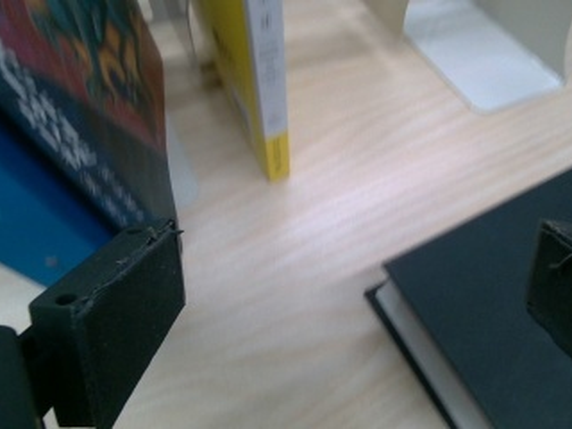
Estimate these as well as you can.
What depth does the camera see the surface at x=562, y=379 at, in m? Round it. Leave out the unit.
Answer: 0.14
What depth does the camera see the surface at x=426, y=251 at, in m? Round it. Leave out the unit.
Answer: 0.17
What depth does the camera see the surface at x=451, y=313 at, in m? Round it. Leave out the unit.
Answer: 0.15
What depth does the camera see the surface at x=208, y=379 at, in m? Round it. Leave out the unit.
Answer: 0.18
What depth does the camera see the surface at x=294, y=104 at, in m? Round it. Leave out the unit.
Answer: 0.27
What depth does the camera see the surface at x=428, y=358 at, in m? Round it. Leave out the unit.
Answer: 0.18
